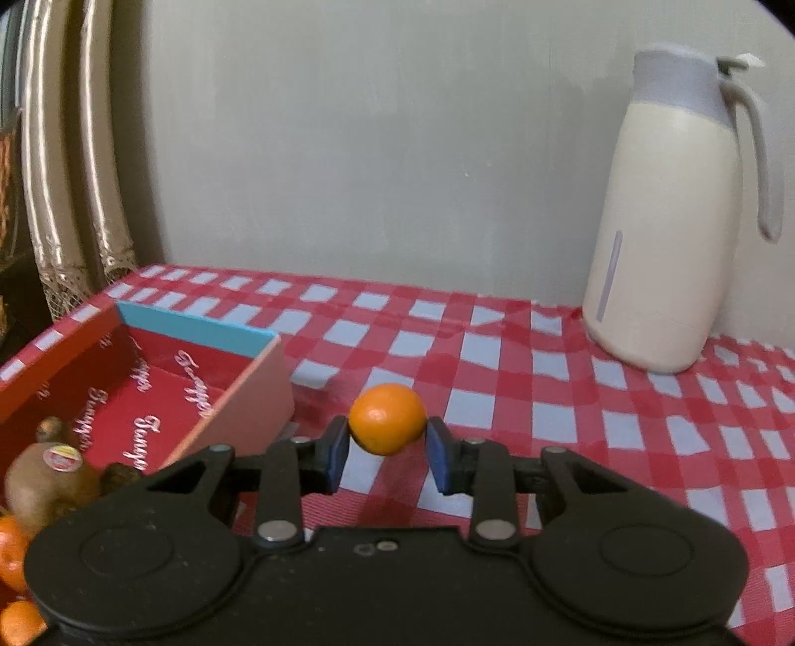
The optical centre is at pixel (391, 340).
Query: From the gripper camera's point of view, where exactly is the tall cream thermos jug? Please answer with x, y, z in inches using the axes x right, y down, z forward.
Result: (7.9, -2.6, 8.0)
